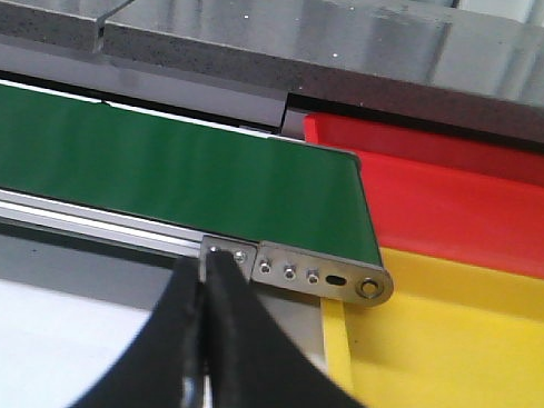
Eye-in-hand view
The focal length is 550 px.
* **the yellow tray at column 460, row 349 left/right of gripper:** Right
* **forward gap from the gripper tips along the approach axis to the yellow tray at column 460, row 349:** 20.0 centimetres
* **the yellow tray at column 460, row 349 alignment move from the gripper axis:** Right: 16.8 centimetres, down: 18.4 centimetres
